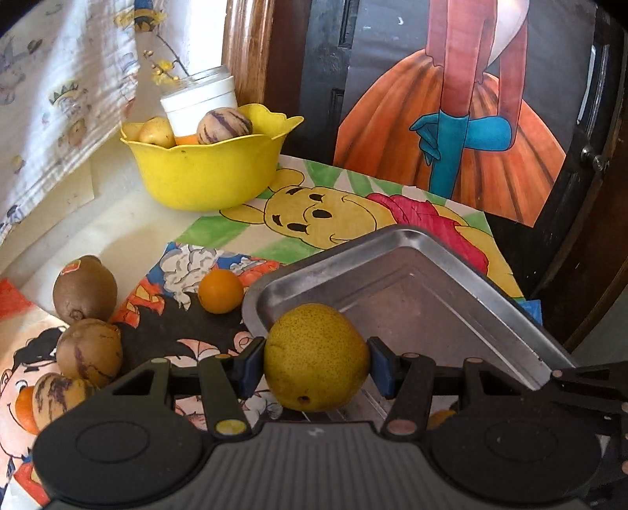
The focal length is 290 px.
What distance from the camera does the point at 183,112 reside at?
0.240 metres

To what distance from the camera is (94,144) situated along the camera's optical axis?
0.230 m

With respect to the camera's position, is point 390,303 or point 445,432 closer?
point 445,432

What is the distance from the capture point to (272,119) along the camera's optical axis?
0.359 meters

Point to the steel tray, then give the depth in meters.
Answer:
[431,282], 0.256 meters

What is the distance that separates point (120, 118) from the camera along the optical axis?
0.257 metres

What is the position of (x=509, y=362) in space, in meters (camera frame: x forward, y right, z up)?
(0.193, 0.159, -0.074)

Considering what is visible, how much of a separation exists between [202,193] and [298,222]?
0.371ft

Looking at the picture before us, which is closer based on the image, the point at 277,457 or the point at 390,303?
the point at 277,457

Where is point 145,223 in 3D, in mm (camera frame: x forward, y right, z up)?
(291, -198, 57)

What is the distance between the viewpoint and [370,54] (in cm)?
48.2

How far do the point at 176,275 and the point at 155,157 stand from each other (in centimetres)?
11.8

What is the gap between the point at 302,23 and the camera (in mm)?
428

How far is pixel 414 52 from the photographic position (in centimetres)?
46.1

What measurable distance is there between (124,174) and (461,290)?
0.437 metres

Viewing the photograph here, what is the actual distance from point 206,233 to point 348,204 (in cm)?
18.7

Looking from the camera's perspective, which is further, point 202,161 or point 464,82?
point 464,82

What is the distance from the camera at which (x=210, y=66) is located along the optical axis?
1.174ft
